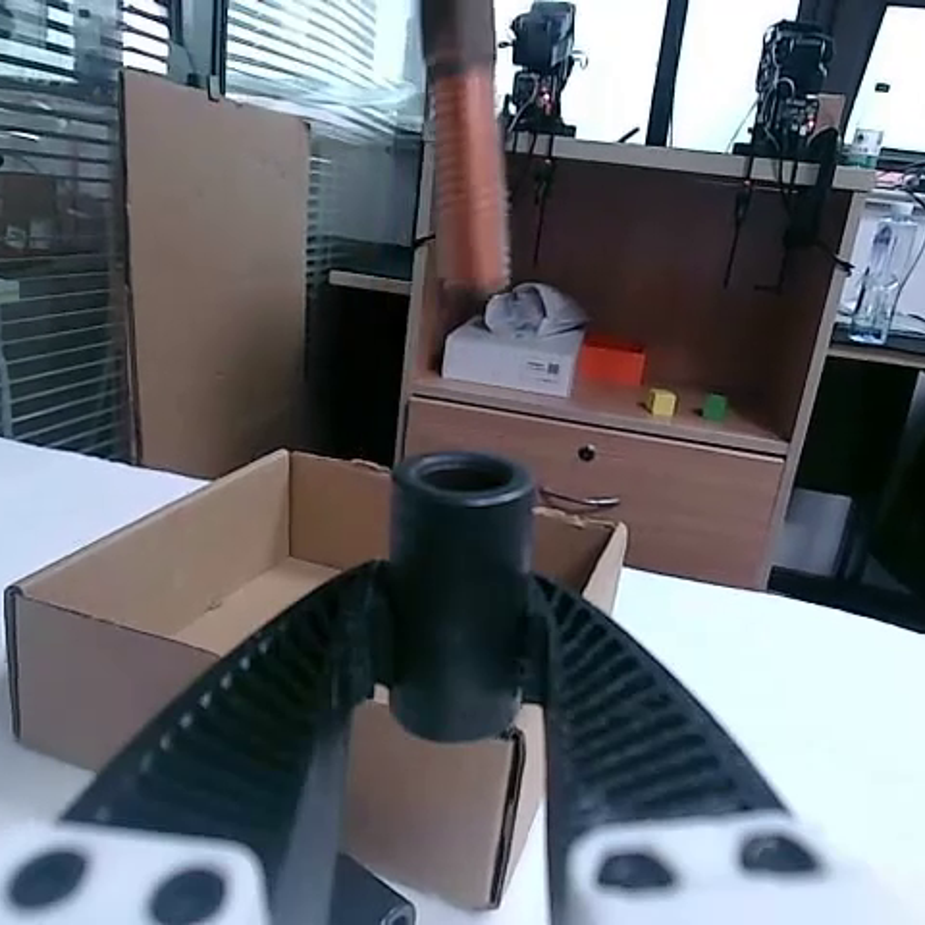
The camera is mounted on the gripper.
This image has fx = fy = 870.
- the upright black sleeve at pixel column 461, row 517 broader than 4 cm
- No
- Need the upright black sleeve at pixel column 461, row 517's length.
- About 4.5 cm
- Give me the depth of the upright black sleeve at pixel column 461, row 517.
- About 12.3 cm
